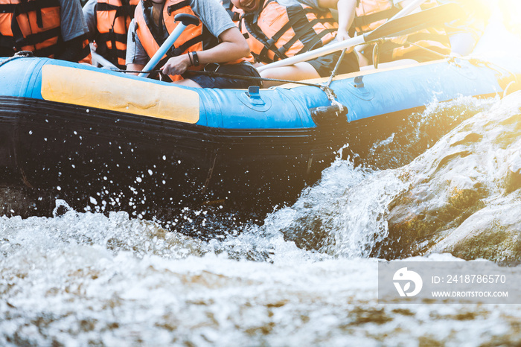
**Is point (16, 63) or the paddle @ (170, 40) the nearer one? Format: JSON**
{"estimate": "point (16, 63)"}

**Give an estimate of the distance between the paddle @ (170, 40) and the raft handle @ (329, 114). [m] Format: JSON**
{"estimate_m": 1.04}

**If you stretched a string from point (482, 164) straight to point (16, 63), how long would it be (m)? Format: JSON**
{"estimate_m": 2.36}

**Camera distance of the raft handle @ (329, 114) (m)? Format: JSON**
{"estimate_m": 3.26}

